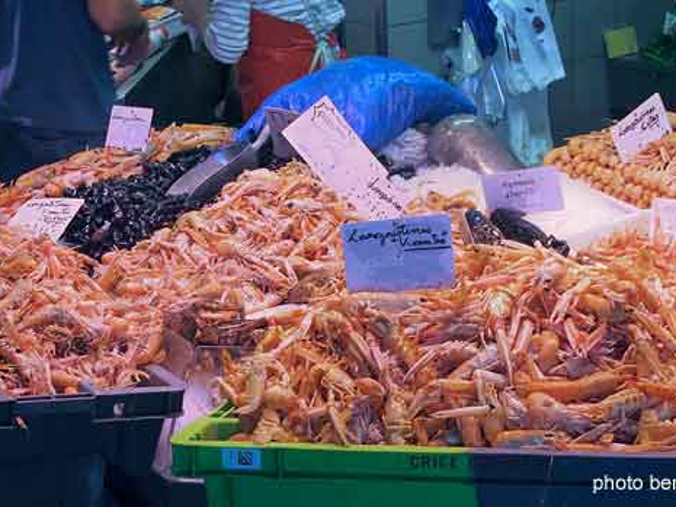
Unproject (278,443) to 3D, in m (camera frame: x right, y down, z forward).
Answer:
(-0.09, 0.29, 1.65)

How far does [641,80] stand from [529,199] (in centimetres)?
523

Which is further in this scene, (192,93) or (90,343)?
(192,93)

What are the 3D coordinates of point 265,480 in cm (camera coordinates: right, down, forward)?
(-11, 35, 165)

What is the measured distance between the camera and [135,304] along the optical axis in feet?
7.83

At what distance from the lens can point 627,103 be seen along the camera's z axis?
7895 mm

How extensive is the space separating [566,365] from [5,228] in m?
1.70

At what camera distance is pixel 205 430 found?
171 cm

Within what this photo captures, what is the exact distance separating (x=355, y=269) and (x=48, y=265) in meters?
0.94

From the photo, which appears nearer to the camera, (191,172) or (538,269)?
(538,269)

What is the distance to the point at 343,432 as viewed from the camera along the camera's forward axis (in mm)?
1631

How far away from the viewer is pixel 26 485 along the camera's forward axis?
2.06m

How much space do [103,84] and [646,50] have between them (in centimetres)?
428

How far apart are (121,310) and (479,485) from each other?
1.06 meters

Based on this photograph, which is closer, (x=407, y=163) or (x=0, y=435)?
(x=0, y=435)

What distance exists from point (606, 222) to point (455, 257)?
1052mm

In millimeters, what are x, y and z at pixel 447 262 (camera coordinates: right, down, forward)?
(198, 16, 1948)

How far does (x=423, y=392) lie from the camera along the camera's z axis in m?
1.69

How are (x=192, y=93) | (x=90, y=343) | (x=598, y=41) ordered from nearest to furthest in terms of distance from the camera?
(x=90, y=343)
(x=192, y=93)
(x=598, y=41)

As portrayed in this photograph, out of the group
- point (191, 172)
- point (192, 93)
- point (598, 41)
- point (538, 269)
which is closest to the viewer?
point (538, 269)

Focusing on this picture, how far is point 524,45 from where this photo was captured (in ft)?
19.9

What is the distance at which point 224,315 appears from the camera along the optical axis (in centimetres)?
216

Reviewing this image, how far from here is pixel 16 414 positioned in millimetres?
1968
